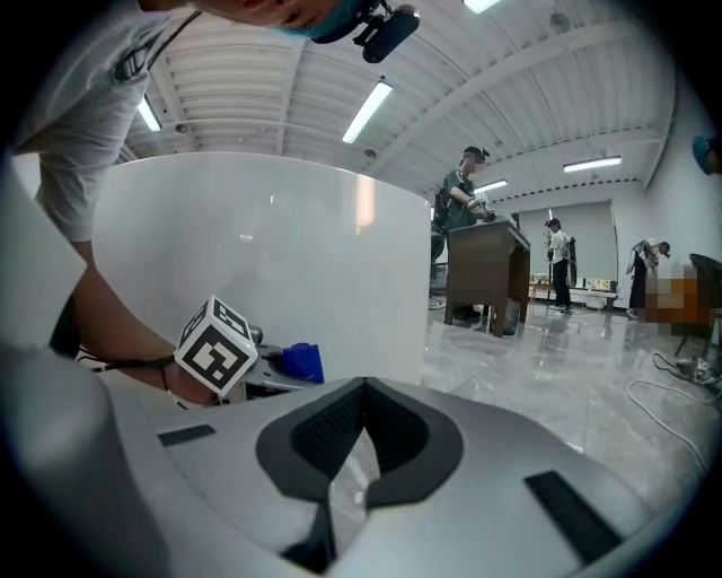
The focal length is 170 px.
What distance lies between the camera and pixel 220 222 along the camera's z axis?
0.749ft

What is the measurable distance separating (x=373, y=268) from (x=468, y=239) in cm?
109.9

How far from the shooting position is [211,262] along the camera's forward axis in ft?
0.750

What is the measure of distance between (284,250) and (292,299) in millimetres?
93

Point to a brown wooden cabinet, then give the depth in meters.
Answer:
(484, 271), 1.025 meters

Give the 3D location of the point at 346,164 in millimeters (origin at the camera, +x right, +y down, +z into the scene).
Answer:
(-401, -2866, 3286)

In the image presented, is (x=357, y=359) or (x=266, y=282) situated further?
(x=357, y=359)

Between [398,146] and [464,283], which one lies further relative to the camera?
[398,146]

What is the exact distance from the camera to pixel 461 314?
4.860ft

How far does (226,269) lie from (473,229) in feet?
4.532

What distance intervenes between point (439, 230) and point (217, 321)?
1.970m

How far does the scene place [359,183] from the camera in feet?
1.113

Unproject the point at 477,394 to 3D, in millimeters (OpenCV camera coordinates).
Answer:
(352, 320, 424)

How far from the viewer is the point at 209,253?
0.225m

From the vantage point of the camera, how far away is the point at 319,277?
324 millimetres

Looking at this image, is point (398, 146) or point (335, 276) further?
point (398, 146)

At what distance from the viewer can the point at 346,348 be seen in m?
0.367

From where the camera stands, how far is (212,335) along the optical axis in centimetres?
13.3
